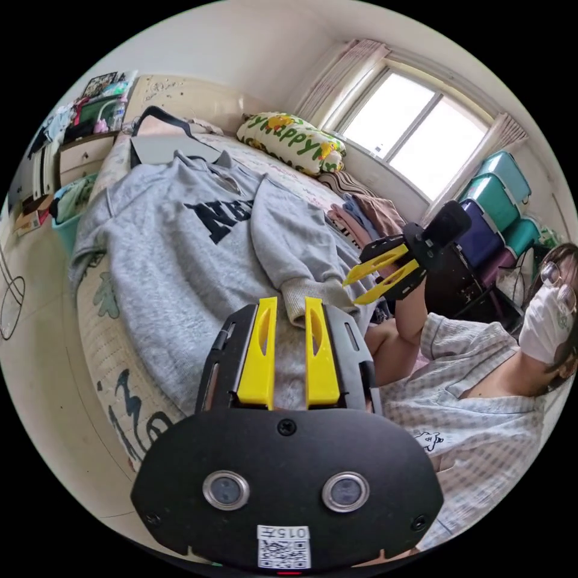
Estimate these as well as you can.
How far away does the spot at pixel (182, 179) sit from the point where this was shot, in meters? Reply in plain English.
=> The spot at pixel (182, 179) sits 0.303 meters from the camera.
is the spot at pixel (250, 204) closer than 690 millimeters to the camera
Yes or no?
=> yes
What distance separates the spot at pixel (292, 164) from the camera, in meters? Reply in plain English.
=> In camera coordinates, the spot at pixel (292, 164) has a depth of 1.237 meters.
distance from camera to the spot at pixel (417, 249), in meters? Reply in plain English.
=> The spot at pixel (417, 249) is at a depth of 0.192 meters.
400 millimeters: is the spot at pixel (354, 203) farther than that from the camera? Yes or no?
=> yes
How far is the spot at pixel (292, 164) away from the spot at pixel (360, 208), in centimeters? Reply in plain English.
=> Between the spot at pixel (292, 164) and the spot at pixel (360, 208), the distance is 107.1 centimeters.
